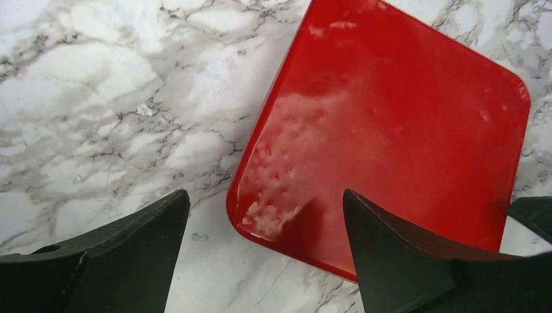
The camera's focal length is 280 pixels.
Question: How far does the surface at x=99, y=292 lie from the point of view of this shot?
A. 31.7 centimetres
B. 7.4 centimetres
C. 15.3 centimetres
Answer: B.

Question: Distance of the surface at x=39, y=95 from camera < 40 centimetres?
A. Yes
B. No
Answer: A.

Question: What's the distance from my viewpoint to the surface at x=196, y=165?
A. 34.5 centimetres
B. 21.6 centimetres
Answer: B.

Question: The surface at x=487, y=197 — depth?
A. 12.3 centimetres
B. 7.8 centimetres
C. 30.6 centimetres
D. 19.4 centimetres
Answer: D.

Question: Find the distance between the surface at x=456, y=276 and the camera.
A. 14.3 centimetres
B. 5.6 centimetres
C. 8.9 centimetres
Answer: B.

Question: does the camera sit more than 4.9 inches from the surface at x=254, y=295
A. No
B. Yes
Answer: B.

